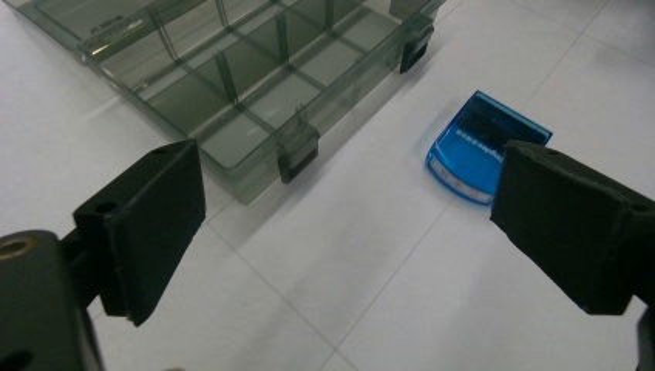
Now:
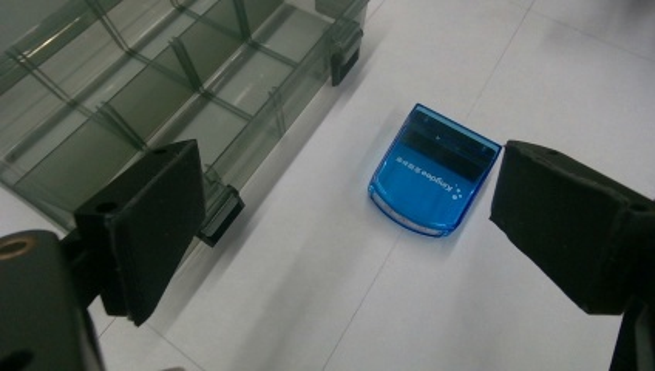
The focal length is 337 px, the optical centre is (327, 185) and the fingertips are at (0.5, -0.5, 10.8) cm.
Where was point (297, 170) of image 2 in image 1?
[363, 136]
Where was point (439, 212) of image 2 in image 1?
[492, 180]
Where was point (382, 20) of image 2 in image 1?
[446, 28]
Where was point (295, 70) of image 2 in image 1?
[369, 55]
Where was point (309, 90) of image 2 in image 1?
[379, 74]
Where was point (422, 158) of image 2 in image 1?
[479, 134]
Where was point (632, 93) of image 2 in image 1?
out of view
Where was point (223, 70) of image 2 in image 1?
[305, 51]
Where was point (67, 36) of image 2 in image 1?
[189, 4]
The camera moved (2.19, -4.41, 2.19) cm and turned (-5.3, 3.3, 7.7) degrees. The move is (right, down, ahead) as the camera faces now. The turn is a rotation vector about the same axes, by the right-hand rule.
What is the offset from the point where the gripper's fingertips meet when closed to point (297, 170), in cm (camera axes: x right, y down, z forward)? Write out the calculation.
Same point in image 1: (363, 136)
Lens distortion: small
With the camera's turn undone = (363, 136) rotated by (5.3, -3.3, -7.7) degrees = (335, 101)
Shift in y = 101 − 170 = -69 px
Pixels from centre = 101 − 185 = -84 px
Depth = (focal length × move down − pixels from centre × move ahead) / shift = (337 × (-4.41) − (-84) × 2.19) / (-69) = (-1486.17 − (-183.96)) / (-69) = -1302.21 / (-69) = 18.9 cm
Right of the camera = (x − centre x) × depth / focal length = (297 − 327) × 18.9 / 337 = -1.7 cm
Down from the camera = (y − centre y) × depth / focal length = (170 − 185) × 18.9 / 337 = -0.8 cm
Offset = (right, down, depth) − fingertips = (-1.7, -0.8, 18.9) − (0.5, -0.5, 10.8) = (-2.2, -0.3, 8.1) cm
Between the fingers? no
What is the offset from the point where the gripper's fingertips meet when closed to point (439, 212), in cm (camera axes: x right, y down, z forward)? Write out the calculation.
Same point in image 1: (492, 180)
Lens distortion: small
With the camera's turn undone = (492, 180) rotated by (5.3, -3.3, -7.7) degrees = (466, 129)
Shift in y = 129 − 212 = -83 px
Pixels from centre = 129 − 185 = -56 px
Depth = (focal length × move down − pixels from centre × move ahead) / shift = (337 × (-4.41) − (-56) × 2.19) / (-83) = (-1486.17 − (-122.64)) / (-83) = -1363.53 / (-83) = 16.4 cm
Right of the camera = (x − centre x) × depth / focal length = (439 − 327) × 16.4 / 337 = 5.5 cm
Down from the camera = (y − centre y) × depth / focal length = (212 − 185) × 16.4 / 337 = 1.3 cm
Offset = (right, down, depth) − fingertips = (5.5, 1.3, 16.4) − (0.5, -0.5, 10.8) = (5.0, 1.8, 5.6) cm
Between the fingers? no
